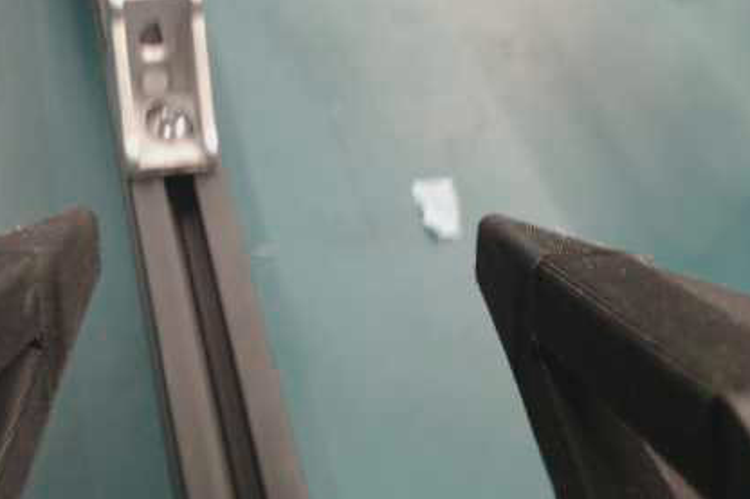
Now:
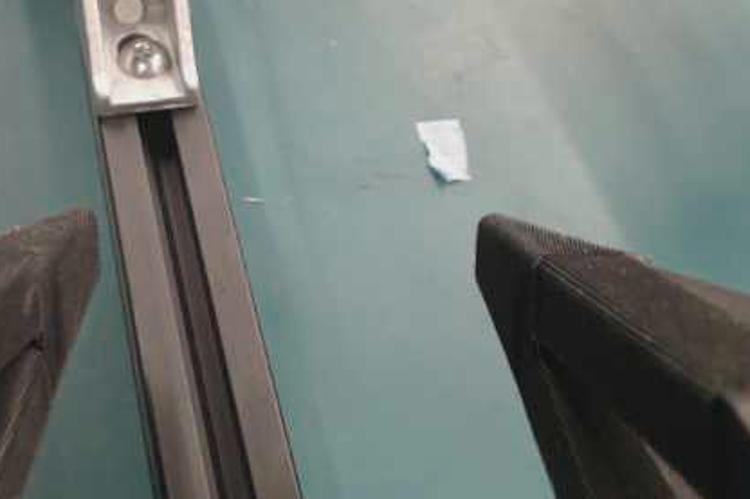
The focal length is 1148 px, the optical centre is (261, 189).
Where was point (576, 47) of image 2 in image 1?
[558, 117]
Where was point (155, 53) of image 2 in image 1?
[180, 121]
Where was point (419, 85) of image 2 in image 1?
[415, 150]
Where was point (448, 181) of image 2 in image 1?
[441, 238]
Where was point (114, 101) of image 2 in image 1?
[143, 164]
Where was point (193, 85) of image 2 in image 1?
[213, 151]
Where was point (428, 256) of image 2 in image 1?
[422, 306]
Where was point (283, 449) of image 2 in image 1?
[295, 470]
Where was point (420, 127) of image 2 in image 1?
[416, 187]
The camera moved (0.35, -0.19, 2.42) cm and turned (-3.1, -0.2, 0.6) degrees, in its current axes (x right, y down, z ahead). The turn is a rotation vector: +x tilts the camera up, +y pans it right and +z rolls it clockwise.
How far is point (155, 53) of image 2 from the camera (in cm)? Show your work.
Match in image 1: (180, 121)
Lens distortion: small
Without the rotation = (180, 121) rotated by (3.1, 0.2, -0.6) degrees = (183, 59)
Shift in x = 183 − 155 = 28 px
Pixels from centre = 183 − 261 = -78 px
Depth = (focal length × move right − pixels from centre × move ahead) ÷ shift = (1148 × 0.35 − (-78) × 2.42) ÷ 28 = (401.8 − (-188.76)) ÷ 28 = 590.56 ÷ 28 = 21.1 cm
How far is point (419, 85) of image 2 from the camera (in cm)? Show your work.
Match in image 1: (415, 150)
Lens distortion: small
Without the rotation = (415, 150) rotated by (3.1, 0.2, -0.6) degrees = (419, 86)
Shift in y = 86 − 85 = 1 px, too small to triangulate
Depth by eye ≈ 27.1 cm
